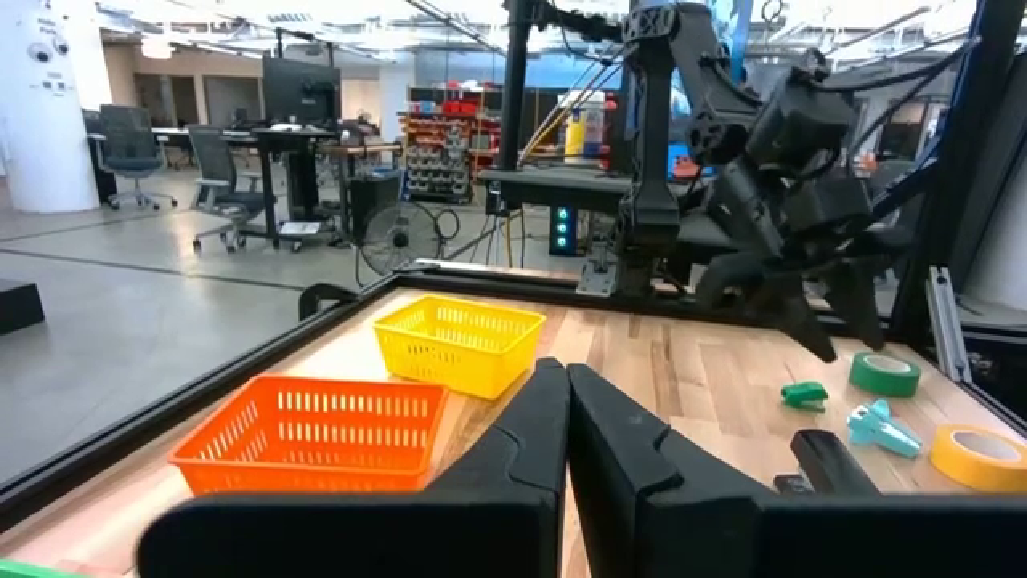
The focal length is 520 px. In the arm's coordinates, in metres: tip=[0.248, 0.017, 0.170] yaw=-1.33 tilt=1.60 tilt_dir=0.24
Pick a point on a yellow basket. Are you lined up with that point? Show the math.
Yellow basket: at (466, 360)
Where the gripper would land, going straight down: below the image
Offset right in the image ≈ -0.055 m
Offset up in the image ≈ 0.372 m
Image right, in the arm's axes = (cos(yaw), sin(yaw)) = (cos(-1.33), sin(-1.33)) = (0.238, -0.971)
Image up, in the arm's axes = (-sin(yaw), cos(yaw)) = (0.971, 0.238)
Move = offset right × image right + offset up × image up = -0.055 × (0.238, -0.971) + 0.372 × (0.971, 0.238) = (0.348, 0.142) m
New position = tip + move = (0.248, 0.017) + (0.348, 0.142) = (0.596, 0.159) m
Distance to move = √(0.348² + 0.142²) = 0.376 m
Lined up (within 0.02 m)? 0.376 ≥ 0.02, so no
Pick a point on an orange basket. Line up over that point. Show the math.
Orange basket: at (305, 434)
Where the gripper would land, going straight down: below the image
Offset right in the image ≈ -0.175 m
Offset up in the image ≈ 0.262 m
Image right, in the arm's axes = (cos(yaw), sin(yaw)) = (cos(-1.33), sin(-1.33)) = (0.238, -0.971)
Image up, in the arm's axes = (-sin(yaw), cos(yaw)) = (0.971, 0.238)
Move = offset right × image right + offset up × image up = -0.175 × (0.238, -0.971) + 0.262 × (0.971, 0.238) = (0.213, 0.232) m
New position = tip + move = (0.248, 0.017) + (0.213, 0.232) = (0.461, 0.249) m
Distance to move = √(0.213² + 0.232²) = 0.315 m
Lined up already (within 0.02 m)? 0.315 ≥ 0.02, so no
